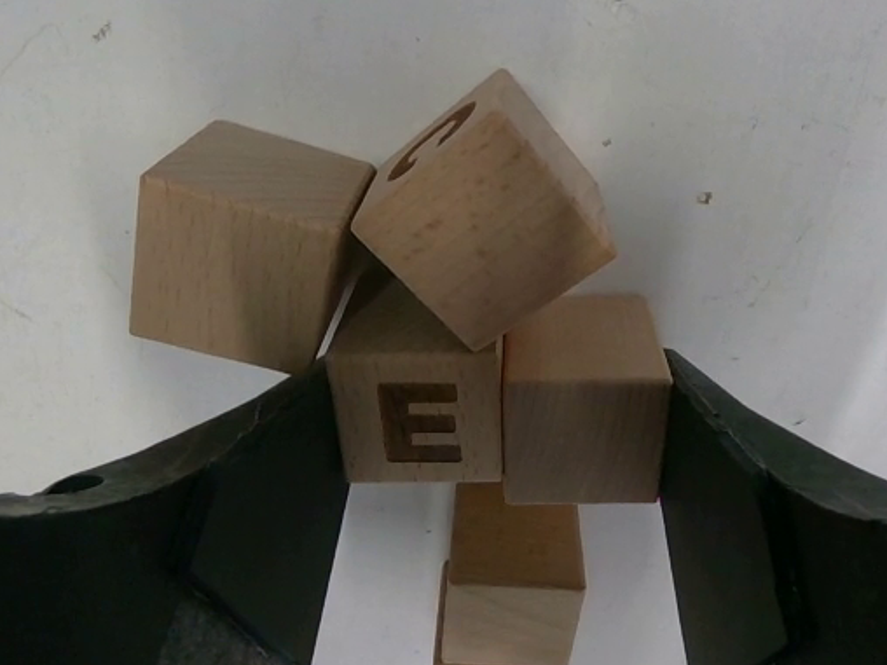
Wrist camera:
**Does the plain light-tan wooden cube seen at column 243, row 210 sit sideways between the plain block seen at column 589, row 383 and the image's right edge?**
no

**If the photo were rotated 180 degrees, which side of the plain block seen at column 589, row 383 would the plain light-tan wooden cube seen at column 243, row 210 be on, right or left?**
right

